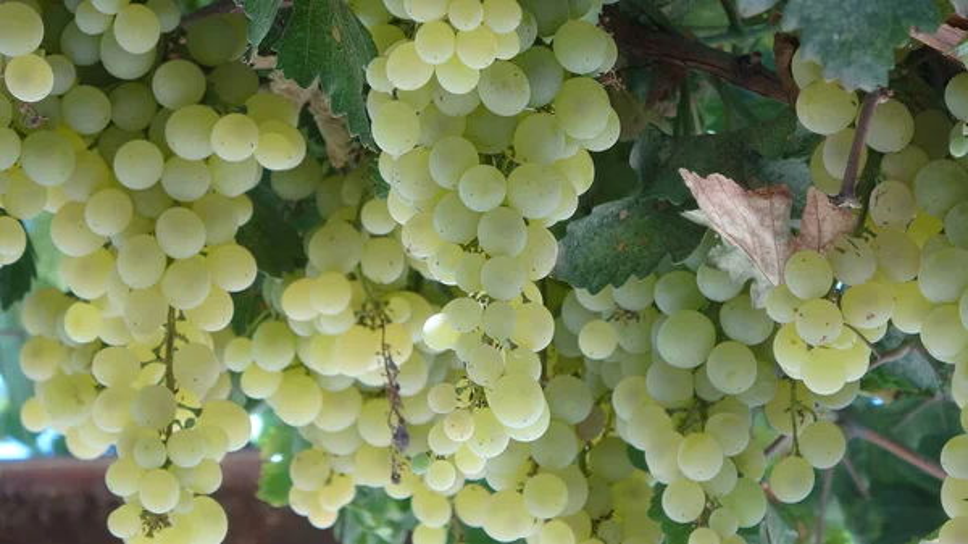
(1) Does the green grape near 581,107 measure less than 0.3 inches from side to side?
Solution: No.
(2) What distance is the vine branch near 859,146 from the camera at in inches?
Solution: 23.1
(3) How much distance lies between the vine branch near 859,146 and the green leaf near 712,155, point to point in inches?
Solution: 3.7
(4) Judging by the image, how wide do you think the grape stem near 170,362 is in inches?
Solution: 0.1
